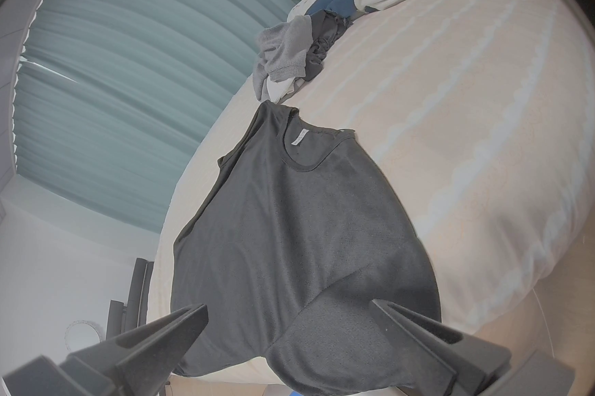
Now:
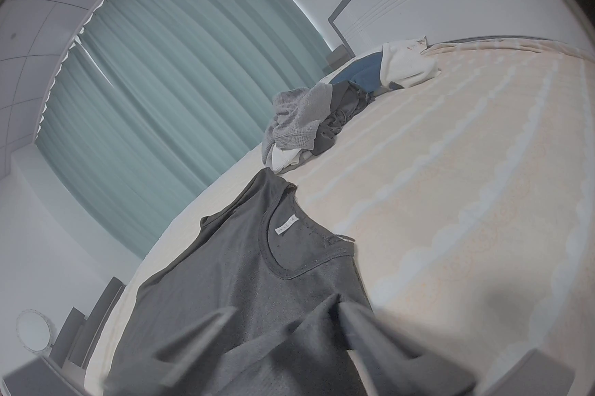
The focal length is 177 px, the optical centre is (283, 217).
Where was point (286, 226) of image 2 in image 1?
[300, 138]
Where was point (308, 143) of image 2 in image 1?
[300, 71]
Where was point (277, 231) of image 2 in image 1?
[294, 144]
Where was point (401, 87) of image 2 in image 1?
[376, 9]
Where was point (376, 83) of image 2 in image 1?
[351, 9]
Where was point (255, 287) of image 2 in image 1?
[289, 184]
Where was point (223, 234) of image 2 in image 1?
[243, 165]
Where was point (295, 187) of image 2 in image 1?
[297, 110]
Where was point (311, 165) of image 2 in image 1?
[307, 90]
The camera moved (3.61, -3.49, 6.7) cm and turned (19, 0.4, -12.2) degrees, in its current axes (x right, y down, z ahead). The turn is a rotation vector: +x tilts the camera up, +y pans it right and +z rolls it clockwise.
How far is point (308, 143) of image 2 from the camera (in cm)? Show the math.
Same point in image 1: (300, 71)
Lens distortion: too large to triangulate
Depth ≈ 31.1 cm
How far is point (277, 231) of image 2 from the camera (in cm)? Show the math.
Same point in image 1: (294, 144)
Lens distortion: small
Without the rotation = (294, 144) rotated by (-19, -0.4, 12.2) degrees = (300, 210)
Parallax in x = 300 - 277 = 23 px
Pixels from centre = 300 - 283 = 17 px
Depth = (focal length × move right - pixels from centre × move ahead) / parallax = (177 × 3.61 - 17 × 6.7) / 23 = (638.97 - 113.9) / 23 = 525.07 / 23 = 22.8 cm
